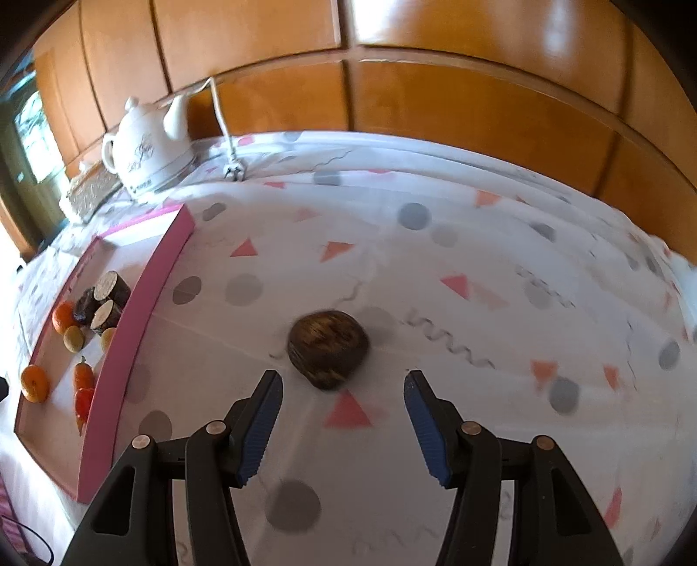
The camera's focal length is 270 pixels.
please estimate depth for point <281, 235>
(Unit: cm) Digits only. 23.6
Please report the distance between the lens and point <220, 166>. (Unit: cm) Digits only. 36.6
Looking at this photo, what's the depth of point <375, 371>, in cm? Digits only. 15.7
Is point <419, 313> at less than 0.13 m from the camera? no
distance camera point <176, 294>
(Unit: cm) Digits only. 20.0
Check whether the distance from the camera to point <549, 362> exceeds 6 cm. yes
